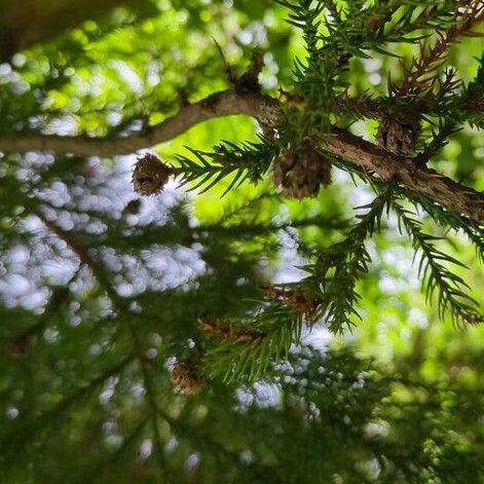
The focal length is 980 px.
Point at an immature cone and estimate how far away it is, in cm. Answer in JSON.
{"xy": [302, 173], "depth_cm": 29.5}
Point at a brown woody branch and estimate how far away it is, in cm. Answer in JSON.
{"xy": [337, 148], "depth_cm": 31.2}
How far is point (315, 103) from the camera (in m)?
0.278
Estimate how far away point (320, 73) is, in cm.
29.1
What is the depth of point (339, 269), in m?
0.317
